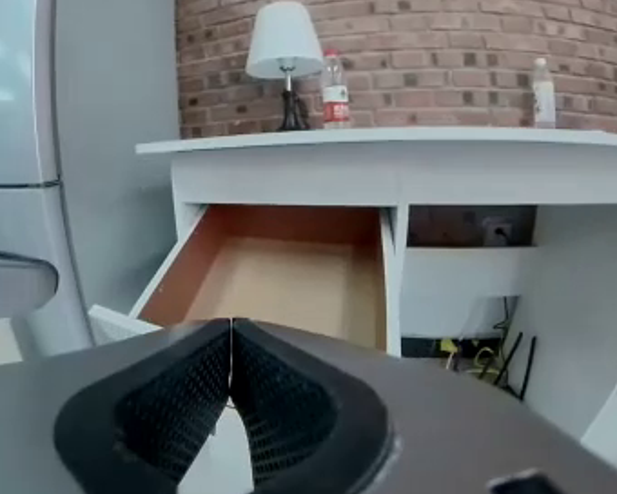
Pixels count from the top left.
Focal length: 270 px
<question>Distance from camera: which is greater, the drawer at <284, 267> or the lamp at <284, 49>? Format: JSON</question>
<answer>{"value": "lamp"}</answer>
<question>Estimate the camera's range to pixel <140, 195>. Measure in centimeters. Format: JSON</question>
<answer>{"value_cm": 64.4}</answer>
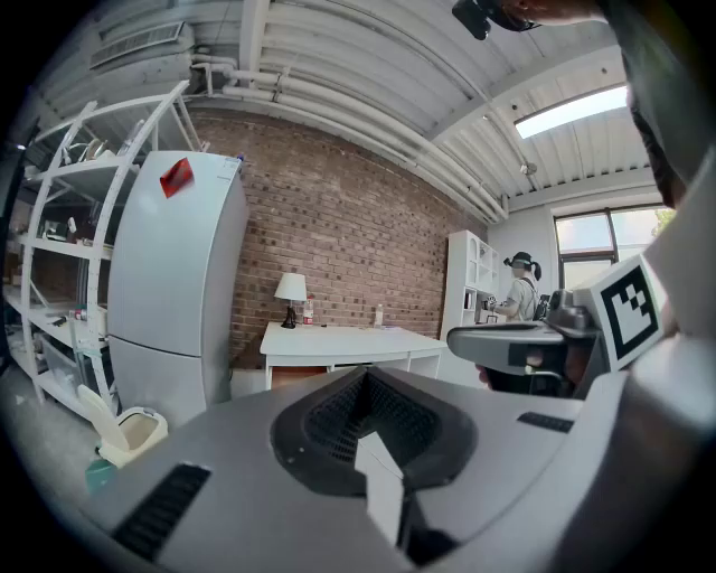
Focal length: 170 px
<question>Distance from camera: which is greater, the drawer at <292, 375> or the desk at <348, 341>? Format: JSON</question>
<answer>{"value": "desk"}</answer>
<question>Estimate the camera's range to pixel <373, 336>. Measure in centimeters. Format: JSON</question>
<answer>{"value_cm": 116.9}</answer>
